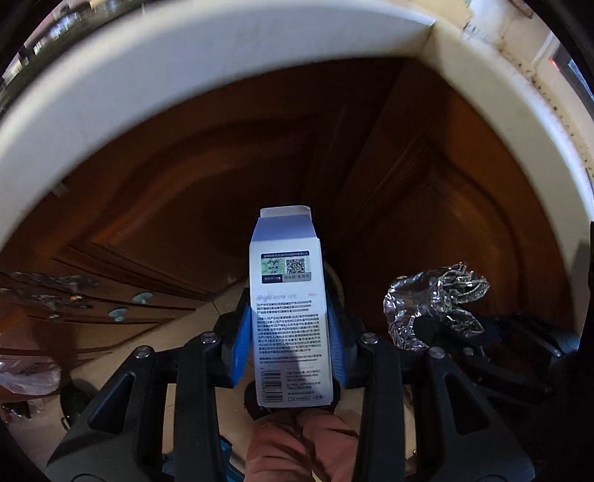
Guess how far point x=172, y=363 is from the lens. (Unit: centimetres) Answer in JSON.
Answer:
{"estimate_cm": 7}
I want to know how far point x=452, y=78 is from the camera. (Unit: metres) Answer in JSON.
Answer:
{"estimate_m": 0.11}
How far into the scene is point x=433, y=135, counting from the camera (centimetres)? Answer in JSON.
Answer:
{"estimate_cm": 16}
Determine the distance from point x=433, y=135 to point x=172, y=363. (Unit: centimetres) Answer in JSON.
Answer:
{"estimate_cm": 24}
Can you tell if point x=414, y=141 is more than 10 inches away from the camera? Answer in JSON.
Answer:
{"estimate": false}
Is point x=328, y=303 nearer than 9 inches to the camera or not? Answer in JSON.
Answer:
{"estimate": true}
